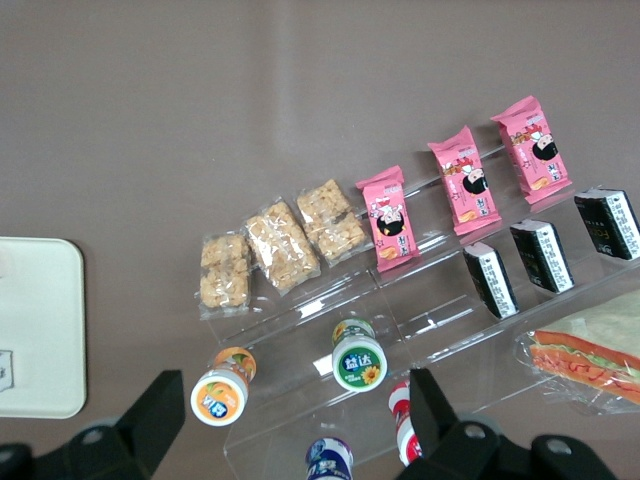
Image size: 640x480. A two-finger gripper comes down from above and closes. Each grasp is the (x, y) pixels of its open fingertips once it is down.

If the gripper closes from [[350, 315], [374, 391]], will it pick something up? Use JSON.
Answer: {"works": true}

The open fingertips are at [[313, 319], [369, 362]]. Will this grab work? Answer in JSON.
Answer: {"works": false, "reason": "finger_hits_object"}

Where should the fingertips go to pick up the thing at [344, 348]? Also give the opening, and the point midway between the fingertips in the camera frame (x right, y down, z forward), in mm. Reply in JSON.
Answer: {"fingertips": [[323, 361], [392, 348]], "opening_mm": 76, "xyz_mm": [36, 124, 418]}

